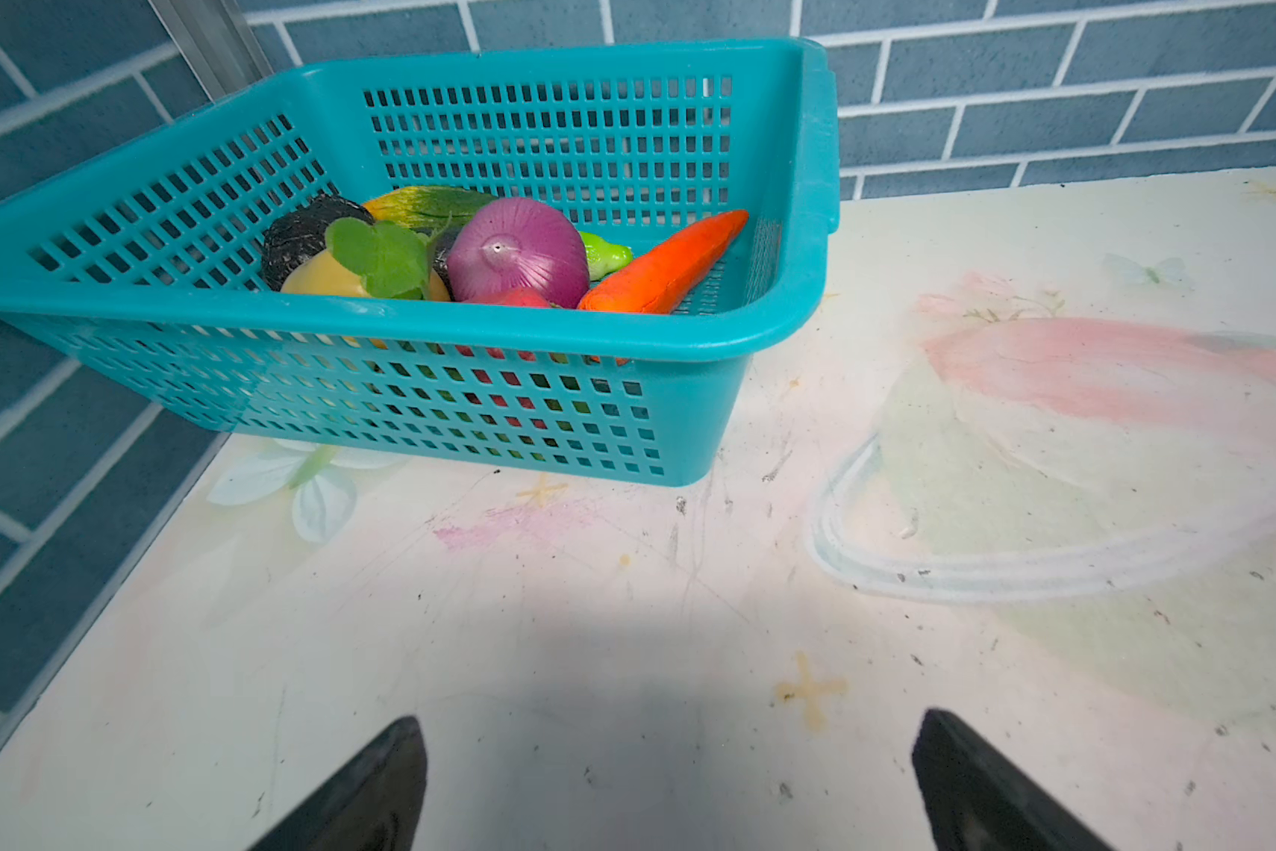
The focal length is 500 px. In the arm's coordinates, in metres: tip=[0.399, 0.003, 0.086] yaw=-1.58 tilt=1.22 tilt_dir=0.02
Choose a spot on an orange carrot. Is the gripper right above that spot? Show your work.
Orange carrot: at (651, 286)
Spot straight below the gripper: (681, 815)
Gap right in the picture ~ -0.010 m
Gap up in the picture ~ 0.216 m
Picture right, in the arm's axes = (cos(yaw), sin(yaw)) = (cos(-1.58), sin(-1.58)) = (-0.009, -1.000)
Picture up, in the arm's axes = (-sin(yaw), cos(yaw)) = (1.000, -0.009)
Move = gap right * picture right + gap up * picture up = -0.010 * (-0.009, -1.000) + 0.216 * (1.000, -0.009) = (0.216, 0.008) m
Goal = tip + move = (0.399, 0.003) + (0.216, 0.008) = (0.615, 0.011) m
Distance to move = sqrt(0.216**2 + 0.008**2) = 0.216 m
Lined up (within 0.02 m)? 0.216 >= 0.02, so no
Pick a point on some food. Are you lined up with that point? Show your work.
Food: at (521, 245)
Spot straight below the gripper: (681, 815)
Gap right in the picture ~ -0.074 m
Gap up in the picture ~ 0.218 m
Picture right, in the arm's axes = (cos(yaw), sin(yaw)) = (cos(-1.58), sin(-1.58)) = (-0.009, -1.000)
Picture up, in the arm's axes = (-sin(yaw), cos(yaw)) = (1.000, -0.009)
Move = gap right * picture right + gap up * picture up = -0.074 * (-0.009, -1.000) + 0.218 * (1.000, -0.009) = (0.219, 0.072) m
Goal = tip + move = (0.399, 0.003) + (0.219, 0.072) = (0.618, 0.075) m
Distance to move = sqrt(0.219**2 + 0.072**2) = 0.231 m
Lined up (within 0.02 m)? 0.231 >= 0.02, so no
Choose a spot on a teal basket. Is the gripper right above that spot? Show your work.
Teal basket: at (645, 136)
Spot straight below the gripper: (681, 815)
Gap right in the picture ~ -0.012 m
Gap up in the picture ~ 0.335 m
Picture right, in the arm's axes = (cos(yaw), sin(yaw)) = (cos(-1.58), sin(-1.58)) = (-0.009, -1.000)
Picture up, in the arm's axes = (-sin(yaw), cos(yaw)) = (1.000, -0.009)
Move = gap right * picture right + gap up * picture up = -0.012 * (-0.009, -1.000) + 0.335 * (1.000, -0.009) = (0.335, 0.009) m
Goal = tip + move = (0.399, 0.003) + (0.335, 0.009) = (0.734, 0.012) m
Distance to move = sqrt(0.335**2 + 0.009**2) = 0.335 m
Lined up (within 0.02 m)? 0.335 >= 0.02, so no
